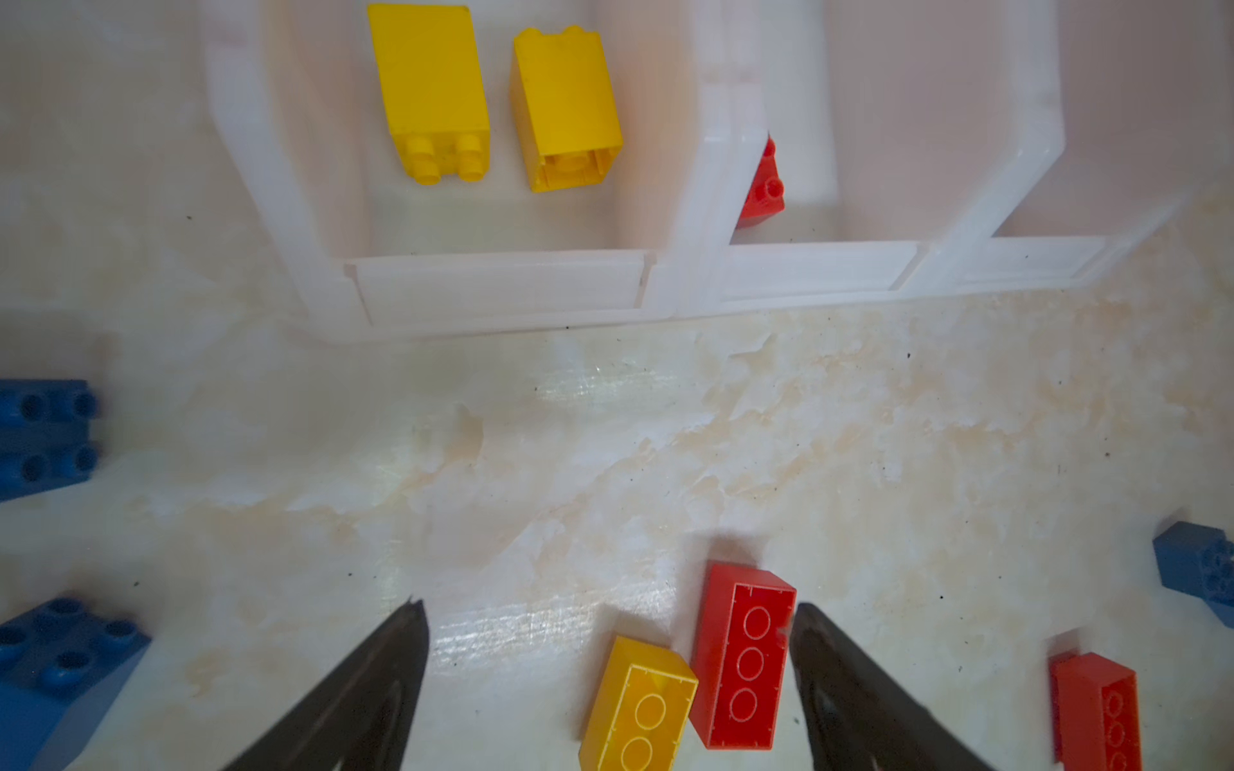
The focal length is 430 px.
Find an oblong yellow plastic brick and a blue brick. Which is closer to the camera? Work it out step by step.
Oblong yellow plastic brick: pixel (640, 710), depth ≈ 17.3 cm
Blue brick: pixel (96, 654), depth ≈ 13.0 cm
Compare the depths: 13.0 < 17.3
Answer: blue brick
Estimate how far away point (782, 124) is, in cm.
21.2
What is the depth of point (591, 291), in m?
0.15
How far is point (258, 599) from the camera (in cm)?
15.6
